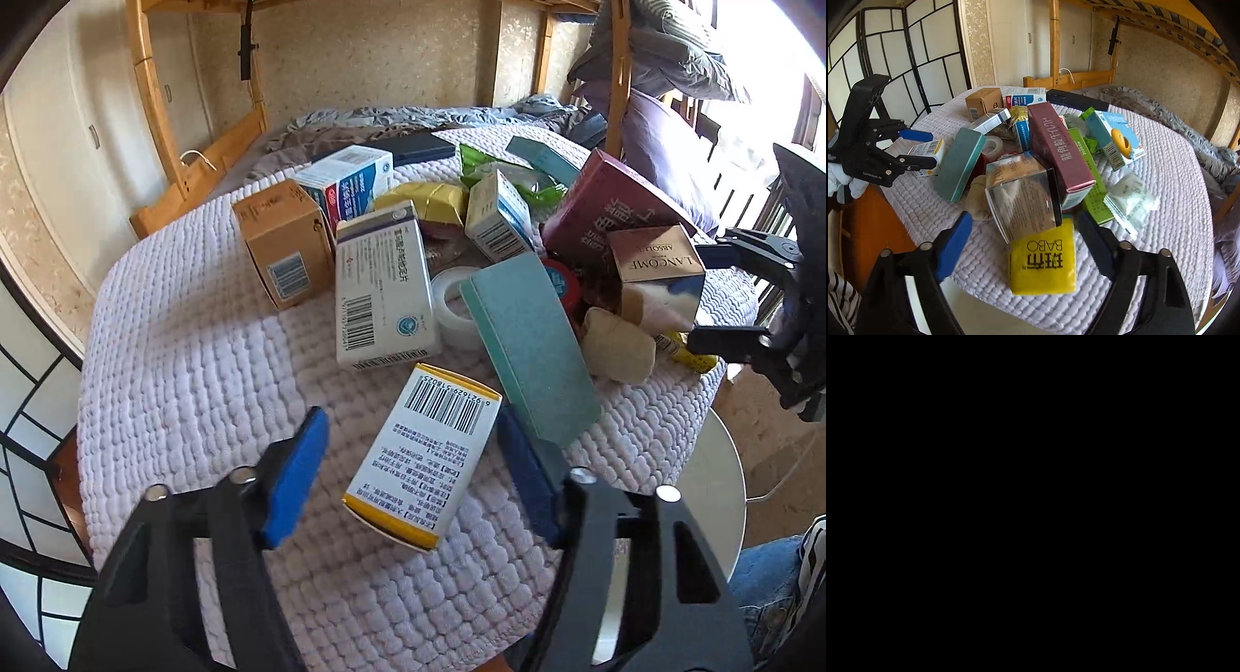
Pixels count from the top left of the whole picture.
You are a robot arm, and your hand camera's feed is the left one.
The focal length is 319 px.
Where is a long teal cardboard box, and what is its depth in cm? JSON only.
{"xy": [526, 342], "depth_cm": 14.0}
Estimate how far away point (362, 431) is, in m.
0.153
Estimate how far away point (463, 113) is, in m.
1.626
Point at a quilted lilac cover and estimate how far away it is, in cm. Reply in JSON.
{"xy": [171, 362], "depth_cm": 17.4}
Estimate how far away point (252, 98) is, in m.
1.497
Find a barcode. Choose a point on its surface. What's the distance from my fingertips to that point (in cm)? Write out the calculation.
Where the fingertips would meet: at (409, 421), depth ≈ 13.1 cm
Barcode: at (444, 406), depth ≈ 10.7 cm
Forward = object depth - fingertip depth = 10.7 - 13.1 = -2.4 cm
Right of the fingertips ≈ 1.2 cm
Down from the fingertips ≈ -1.1 cm
Total distance = √(forward² + right² + down²) = √((-2.4)² + 1.2² + (-1.1)²) = 2.9 cm
